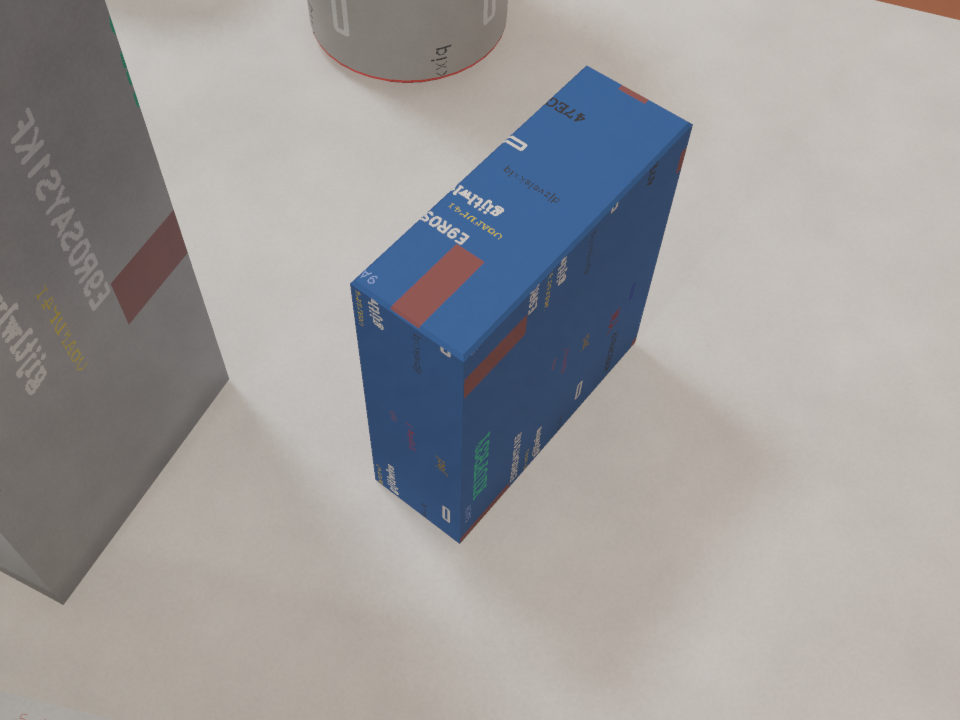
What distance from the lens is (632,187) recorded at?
22.0 cm

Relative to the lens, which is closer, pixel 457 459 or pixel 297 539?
pixel 457 459

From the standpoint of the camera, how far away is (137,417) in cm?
25.4

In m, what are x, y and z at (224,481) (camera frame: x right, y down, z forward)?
(-0.065, 0.031, 0.276)

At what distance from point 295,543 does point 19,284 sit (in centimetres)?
10.0

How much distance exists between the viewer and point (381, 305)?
0.665 ft

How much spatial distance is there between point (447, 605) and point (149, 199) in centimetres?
11.6

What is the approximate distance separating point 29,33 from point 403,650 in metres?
0.154

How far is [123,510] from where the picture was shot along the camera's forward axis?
265 millimetres

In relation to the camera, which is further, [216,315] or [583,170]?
[216,315]

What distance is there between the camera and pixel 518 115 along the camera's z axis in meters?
0.347

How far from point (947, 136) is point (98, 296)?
0.266 m

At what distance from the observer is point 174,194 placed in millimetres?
326

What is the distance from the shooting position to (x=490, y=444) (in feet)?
0.788

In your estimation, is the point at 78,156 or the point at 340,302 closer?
the point at 78,156

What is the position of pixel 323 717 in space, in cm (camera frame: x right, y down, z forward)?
(-3.5, 8.1, 24.5)

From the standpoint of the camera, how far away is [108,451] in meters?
0.247
